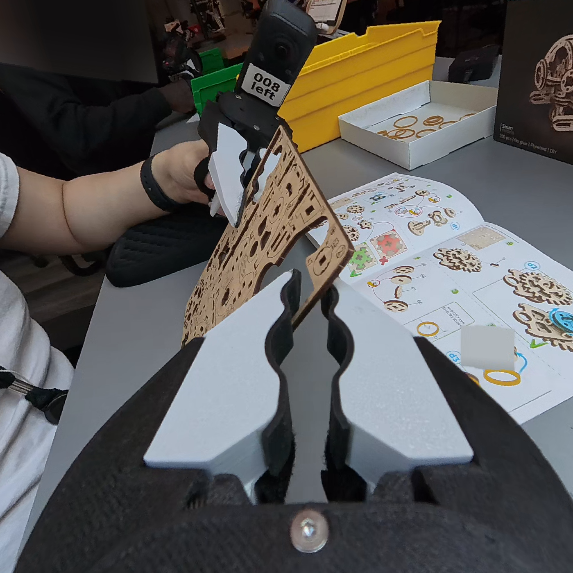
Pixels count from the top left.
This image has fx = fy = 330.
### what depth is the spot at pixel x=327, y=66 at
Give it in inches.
The camera is 18.6 inches from the spot at pixel x=327, y=66.

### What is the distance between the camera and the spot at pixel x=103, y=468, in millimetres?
64 millimetres or so.

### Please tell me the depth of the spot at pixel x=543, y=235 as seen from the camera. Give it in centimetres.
Roughly 25.0 centimetres.

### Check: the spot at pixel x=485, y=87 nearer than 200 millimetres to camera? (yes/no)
No

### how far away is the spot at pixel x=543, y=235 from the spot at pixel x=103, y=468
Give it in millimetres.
My estimate is 315 millimetres.

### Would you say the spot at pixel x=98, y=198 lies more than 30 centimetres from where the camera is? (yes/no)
Yes

